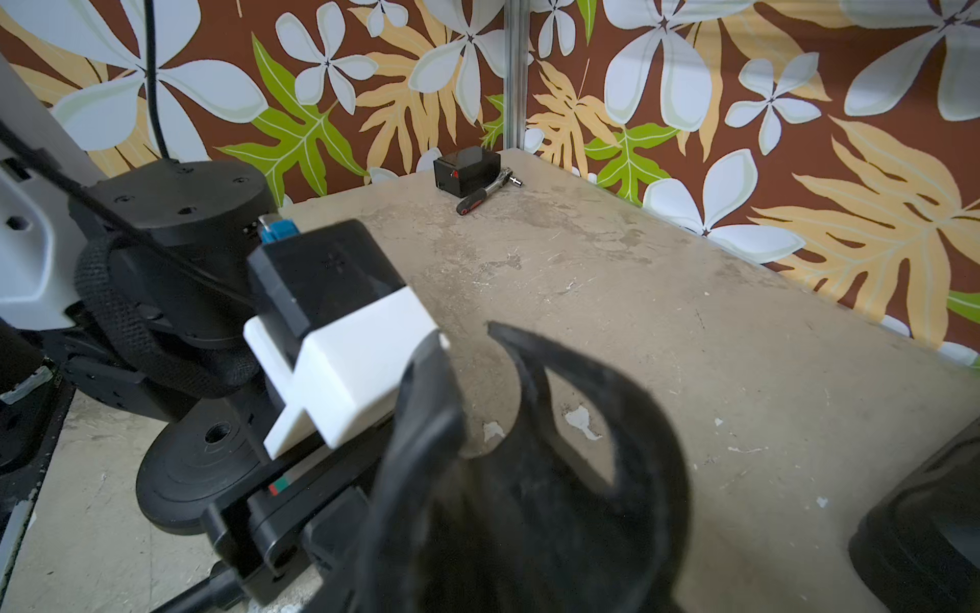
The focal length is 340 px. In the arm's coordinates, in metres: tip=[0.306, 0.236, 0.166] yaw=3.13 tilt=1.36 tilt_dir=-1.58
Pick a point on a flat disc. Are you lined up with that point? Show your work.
Flat disc: at (196, 480)
Going straight down, the gripper lands: below the picture
Error right in the picture ~ -0.206 m
Error up in the picture ~ 0.072 m
Picture right, in the arm's axes = (cos(yaw), sin(yaw)) = (cos(3.13), sin(3.13)) = (-1.000, 0.012)
Picture up, in the arm's axes = (-sin(yaw), cos(yaw)) = (-0.012, -1.000)
Move = error right * picture right + error up * picture up = -0.206 * (-1.000, 0.012) + 0.072 * (-0.012, -1.000) = (0.205, -0.074) m
New position = tip + move = (0.306, 0.236) + (0.205, -0.074) = (0.511, 0.162) m
Distance to move = sqrt(0.205**2 + (-0.074)**2) = 0.218 m
Lined up (within 0.02 m)? 0.218 >= 0.02, so no
